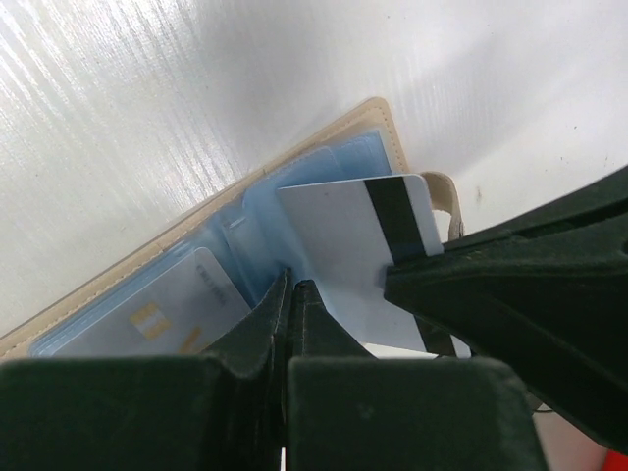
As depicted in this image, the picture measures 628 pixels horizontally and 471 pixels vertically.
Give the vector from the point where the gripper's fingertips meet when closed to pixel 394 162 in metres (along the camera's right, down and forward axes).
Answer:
(0.040, -0.052, 0.017)

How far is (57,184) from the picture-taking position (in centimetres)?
10.5

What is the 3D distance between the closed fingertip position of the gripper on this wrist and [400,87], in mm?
92

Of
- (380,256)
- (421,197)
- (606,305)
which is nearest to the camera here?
(606,305)

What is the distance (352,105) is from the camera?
148 millimetres

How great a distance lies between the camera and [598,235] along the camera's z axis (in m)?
0.085

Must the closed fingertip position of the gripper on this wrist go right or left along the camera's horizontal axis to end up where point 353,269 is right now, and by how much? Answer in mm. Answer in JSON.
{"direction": "right", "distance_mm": 20}

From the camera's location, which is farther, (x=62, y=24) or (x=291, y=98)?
(x=291, y=98)

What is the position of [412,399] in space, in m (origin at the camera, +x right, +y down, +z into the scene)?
(0.008, 0.013, 0.032)

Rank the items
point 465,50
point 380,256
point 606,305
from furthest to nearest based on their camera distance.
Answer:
point 465,50
point 380,256
point 606,305

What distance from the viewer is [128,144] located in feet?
0.366

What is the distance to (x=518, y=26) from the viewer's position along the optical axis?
0.183 meters

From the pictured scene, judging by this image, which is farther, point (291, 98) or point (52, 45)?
point (291, 98)

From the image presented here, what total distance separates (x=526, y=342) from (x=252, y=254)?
9.1 centimetres

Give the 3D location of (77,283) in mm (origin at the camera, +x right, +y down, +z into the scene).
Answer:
(-73, 13, 116)

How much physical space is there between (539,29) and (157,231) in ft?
0.675

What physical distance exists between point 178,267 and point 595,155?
28.4 centimetres

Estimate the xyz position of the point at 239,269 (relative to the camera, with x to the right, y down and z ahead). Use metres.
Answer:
(-0.027, 0.010, 0.136)

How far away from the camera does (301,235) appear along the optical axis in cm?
14.3

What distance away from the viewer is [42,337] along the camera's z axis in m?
0.112

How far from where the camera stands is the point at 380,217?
12.0cm

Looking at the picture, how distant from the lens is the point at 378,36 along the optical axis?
0.475 feet

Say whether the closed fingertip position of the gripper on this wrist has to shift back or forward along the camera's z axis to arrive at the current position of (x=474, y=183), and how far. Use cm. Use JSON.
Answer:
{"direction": "forward", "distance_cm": 5.2}

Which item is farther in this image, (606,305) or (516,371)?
(516,371)

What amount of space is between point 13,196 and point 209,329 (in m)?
0.070

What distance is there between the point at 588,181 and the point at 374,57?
0.698ft

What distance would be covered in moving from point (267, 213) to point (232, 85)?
0.142ft
